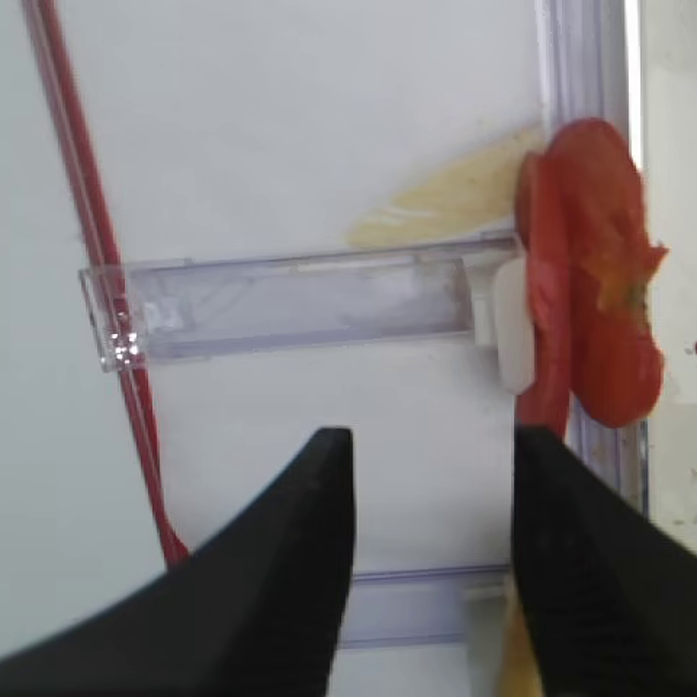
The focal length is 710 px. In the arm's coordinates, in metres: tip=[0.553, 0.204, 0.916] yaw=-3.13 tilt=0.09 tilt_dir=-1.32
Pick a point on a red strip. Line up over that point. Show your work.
Red strip: at (45, 32)
Where the gripper would land: (437, 285)
Gap right in the image ≈ -0.128 m
Gap up in the image ≈ 0.084 m
Image right, in the arm's axes = (cos(yaw), sin(yaw)) = (cos(-3.13), sin(-3.13)) = (-1.000, -0.012)
Image up, in the arm's axes = (-sin(yaw), cos(yaw)) = (0.012, -1.000)
Move = gap right × image right + gap up × image up = -0.128 × (-1.000, -0.012) + 0.084 × (0.012, -1.000) = (0.129, -0.082) m
Goal = tip + move = (0.553, 0.204) + (0.129, -0.082) = (0.682, 0.122) m
Distance to move = √(0.129² + (-0.082)²) = 0.153 m
Already lined up (within 0.02 m)? 0.153 ≥ 0.02, so no
